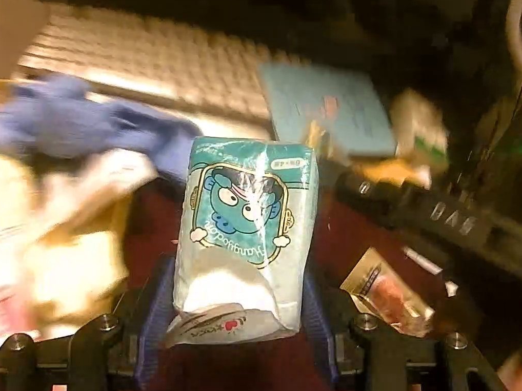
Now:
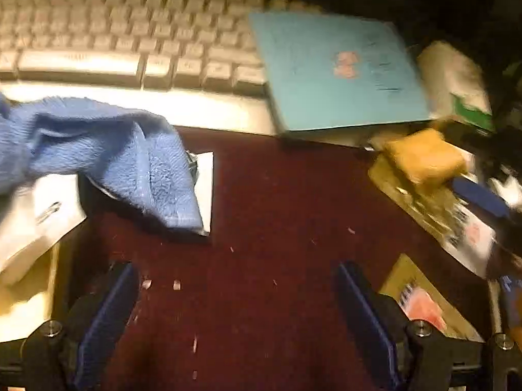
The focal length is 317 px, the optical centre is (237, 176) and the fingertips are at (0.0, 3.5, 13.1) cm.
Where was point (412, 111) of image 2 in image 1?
[381, 146]
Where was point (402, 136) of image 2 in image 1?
[374, 163]
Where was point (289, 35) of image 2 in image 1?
[289, 82]
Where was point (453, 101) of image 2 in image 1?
[415, 140]
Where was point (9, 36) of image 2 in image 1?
[72, 51]
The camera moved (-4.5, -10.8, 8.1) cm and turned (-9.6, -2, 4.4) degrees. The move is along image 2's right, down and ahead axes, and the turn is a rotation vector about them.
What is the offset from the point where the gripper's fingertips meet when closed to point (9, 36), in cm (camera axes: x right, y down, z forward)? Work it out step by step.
Match in image 1: (72, 51)
Lens distortion: too large to triangulate
Depth ~ 19.5 cm
Right of the camera ~ -19.0 cm
Down from the camera ~ -11.7 cm
Offset = (right, down, depth) - fingertips = (-19.0, -11.7, 19.5) - (0.0, 3.5, 13.1) = (-19.0, -15.2, 6.4) cm
Between the fingers? no
